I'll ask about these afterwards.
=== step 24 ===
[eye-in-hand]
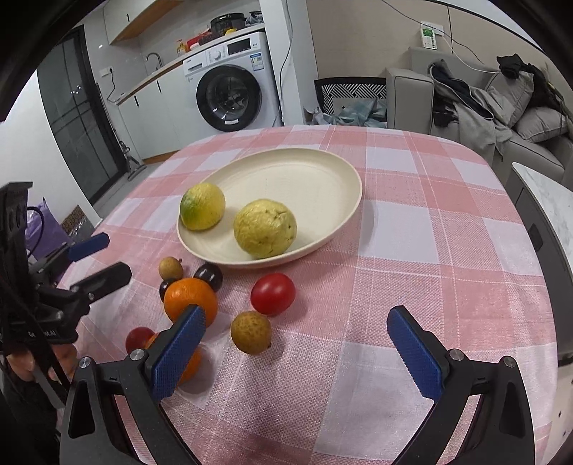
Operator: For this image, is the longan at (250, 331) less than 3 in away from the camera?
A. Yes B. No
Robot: B. No
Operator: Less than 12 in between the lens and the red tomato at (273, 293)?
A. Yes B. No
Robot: A. Yes
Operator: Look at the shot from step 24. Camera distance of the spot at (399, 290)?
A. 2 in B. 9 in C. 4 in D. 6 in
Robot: D. 6 in
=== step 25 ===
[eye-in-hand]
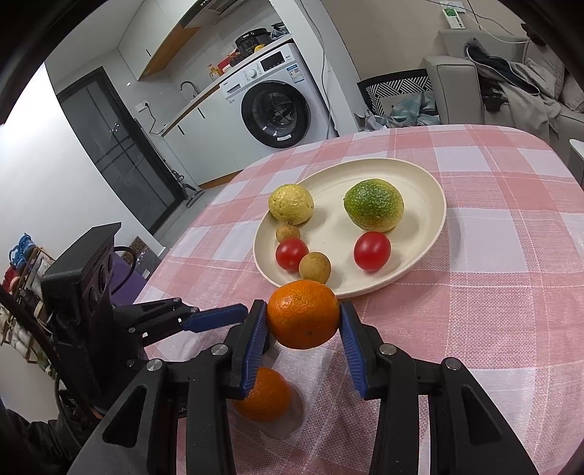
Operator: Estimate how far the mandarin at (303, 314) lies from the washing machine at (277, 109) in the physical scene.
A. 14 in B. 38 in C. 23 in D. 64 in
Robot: D. 64 in
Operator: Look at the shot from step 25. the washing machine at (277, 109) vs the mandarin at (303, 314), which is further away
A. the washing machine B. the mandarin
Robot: A. the washing machine
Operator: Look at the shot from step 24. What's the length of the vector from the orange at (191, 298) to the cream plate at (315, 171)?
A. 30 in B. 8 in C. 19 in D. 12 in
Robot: B. 8 in
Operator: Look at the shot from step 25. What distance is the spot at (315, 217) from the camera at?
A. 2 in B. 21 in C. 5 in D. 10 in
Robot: D. 10 in
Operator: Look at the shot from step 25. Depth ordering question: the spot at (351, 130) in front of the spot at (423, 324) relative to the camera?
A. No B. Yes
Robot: A. No
